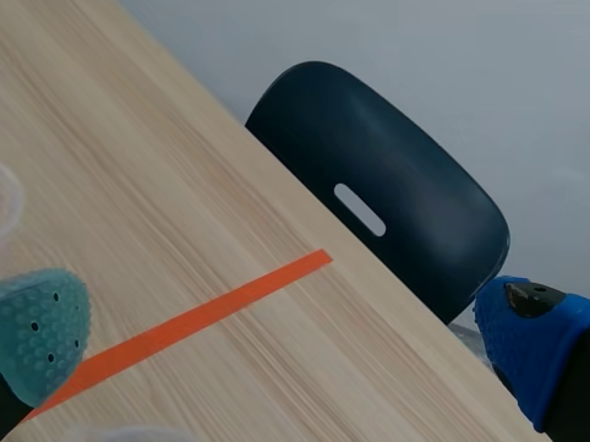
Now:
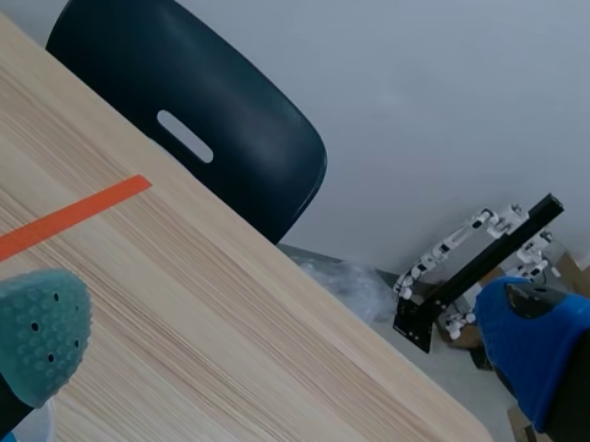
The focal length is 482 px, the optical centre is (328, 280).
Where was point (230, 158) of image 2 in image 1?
[402, 232]
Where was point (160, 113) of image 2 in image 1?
[338, 186]
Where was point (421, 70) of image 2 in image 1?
out of view
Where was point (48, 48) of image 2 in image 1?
[247, 125]
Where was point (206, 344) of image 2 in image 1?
[379, 439]
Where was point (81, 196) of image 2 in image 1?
[269, 269]
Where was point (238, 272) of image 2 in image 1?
[413, 358]
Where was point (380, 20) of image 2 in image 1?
[561, 92]
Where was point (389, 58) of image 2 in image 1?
[569, 130]
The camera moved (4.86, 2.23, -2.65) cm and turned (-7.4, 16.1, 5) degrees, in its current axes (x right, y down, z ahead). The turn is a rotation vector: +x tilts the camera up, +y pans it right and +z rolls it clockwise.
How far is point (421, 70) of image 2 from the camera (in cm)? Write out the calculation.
In image 1: out of view, so can't triangulate
Depth ≈ 123.5 cm
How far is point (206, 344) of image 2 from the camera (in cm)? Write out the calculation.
In image 1: (379, 439)
Lens distortion: small
Corrected for the turn = (379, 439) rotated by (7.4, -16.1, -5) degrees = (254, 374)
Shift in x = 254 - 206 = 48 px
Pixels from centre = 254 - 328 = -74 px
Depth = (focal length * move right - pixels from centre * move ahead) / shift = (482 * 4.86 - (-74) * (-2.65)) / 48 = (2342.52 - 196.1) / 48 = 2146.42 / 48 = 44.7 cm
